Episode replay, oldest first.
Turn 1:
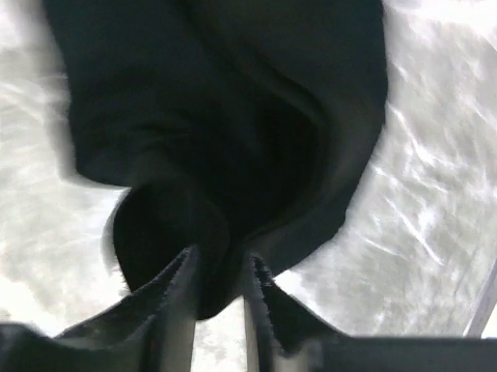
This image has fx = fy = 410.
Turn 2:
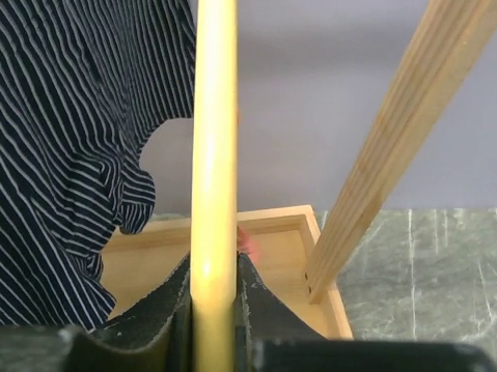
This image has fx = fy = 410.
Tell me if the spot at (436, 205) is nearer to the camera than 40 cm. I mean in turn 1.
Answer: Yes.
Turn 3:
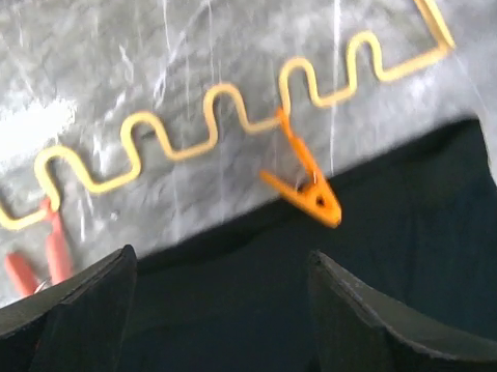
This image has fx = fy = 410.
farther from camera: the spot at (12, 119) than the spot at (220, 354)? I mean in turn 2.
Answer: Yes.
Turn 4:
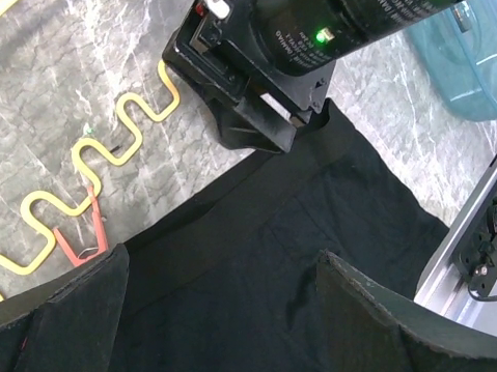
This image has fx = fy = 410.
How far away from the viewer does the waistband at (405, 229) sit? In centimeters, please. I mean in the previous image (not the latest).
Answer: Roughly 28.8 cm.
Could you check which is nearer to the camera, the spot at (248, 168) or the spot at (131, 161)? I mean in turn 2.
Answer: Should be the spot at (131, 161).
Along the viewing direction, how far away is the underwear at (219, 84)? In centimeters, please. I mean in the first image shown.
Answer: Roughly 19.7 cm.
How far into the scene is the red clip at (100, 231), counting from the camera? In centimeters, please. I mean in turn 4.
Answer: Roughly 27.9 cm from the viewpoint.
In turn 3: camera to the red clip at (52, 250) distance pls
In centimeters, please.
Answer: About 22.4 cm.
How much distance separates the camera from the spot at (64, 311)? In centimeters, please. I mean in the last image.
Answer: The camera is 9.4 cm from the spot at (64, 311).
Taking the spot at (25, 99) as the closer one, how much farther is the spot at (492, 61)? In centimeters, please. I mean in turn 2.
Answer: Just about 27.2 cm.
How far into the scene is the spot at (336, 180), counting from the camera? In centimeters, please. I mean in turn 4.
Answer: Close to 39.0 cm.
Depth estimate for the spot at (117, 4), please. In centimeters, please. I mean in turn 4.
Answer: I'd estimate 32.0 cm.
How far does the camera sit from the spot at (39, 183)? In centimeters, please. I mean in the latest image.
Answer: About 26.8 cm.
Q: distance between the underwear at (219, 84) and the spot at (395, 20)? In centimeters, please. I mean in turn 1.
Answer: Around 9.0 cm, point to point.
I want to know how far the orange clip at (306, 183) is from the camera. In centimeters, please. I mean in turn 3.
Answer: About 26.6 cm.
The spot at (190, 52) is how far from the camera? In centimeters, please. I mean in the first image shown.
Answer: It's about 19.3 cm away.
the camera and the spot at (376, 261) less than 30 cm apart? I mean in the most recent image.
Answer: No.
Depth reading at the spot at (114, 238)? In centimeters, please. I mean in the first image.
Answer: About 21.0 cm.
